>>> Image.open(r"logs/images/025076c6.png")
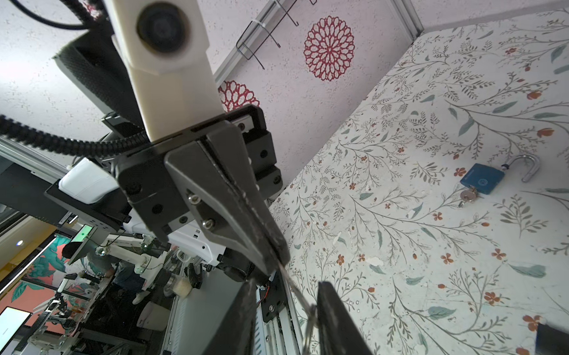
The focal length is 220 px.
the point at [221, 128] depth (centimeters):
13.2
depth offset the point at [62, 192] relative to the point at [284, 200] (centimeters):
-36.3
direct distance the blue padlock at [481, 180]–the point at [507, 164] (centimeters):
4.0
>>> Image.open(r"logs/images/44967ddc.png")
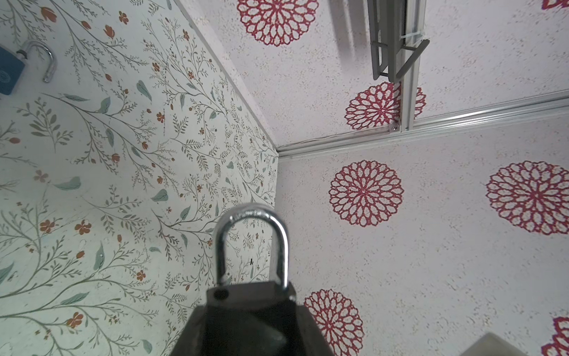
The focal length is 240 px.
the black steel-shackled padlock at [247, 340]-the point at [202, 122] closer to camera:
black steel-shackled padlock at [247, 340]
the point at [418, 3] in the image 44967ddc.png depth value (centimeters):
47.4
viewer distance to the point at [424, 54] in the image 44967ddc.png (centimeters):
59.4
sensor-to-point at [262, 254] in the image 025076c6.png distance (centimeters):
9.5
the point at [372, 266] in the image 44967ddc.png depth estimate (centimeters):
67.9
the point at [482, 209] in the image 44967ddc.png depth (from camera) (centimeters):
64.5
